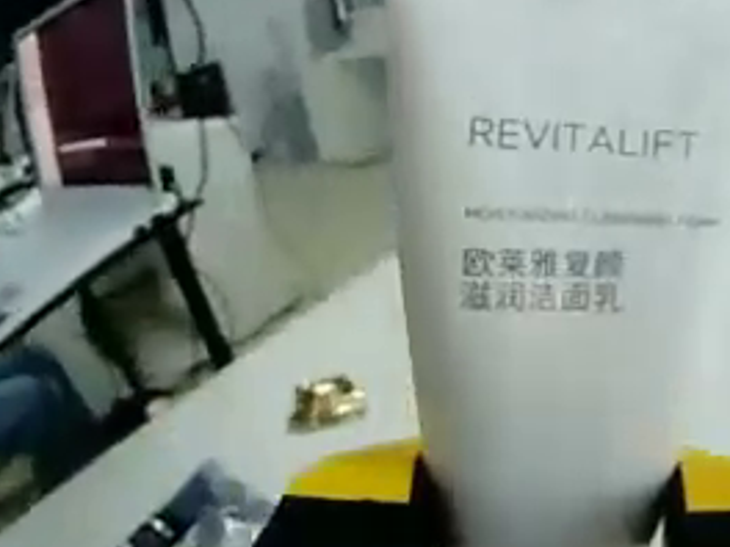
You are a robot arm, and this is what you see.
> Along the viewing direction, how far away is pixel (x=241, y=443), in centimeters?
44.1 centimeters
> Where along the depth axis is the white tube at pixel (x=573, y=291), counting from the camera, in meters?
0.070 meters
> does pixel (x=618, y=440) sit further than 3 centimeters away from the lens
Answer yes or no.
Yes
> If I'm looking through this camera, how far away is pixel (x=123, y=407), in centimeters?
164.6 centimeters
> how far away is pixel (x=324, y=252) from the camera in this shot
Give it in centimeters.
268.9 centimeters
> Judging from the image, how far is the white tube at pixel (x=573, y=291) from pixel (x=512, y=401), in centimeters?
1.9 centimeters
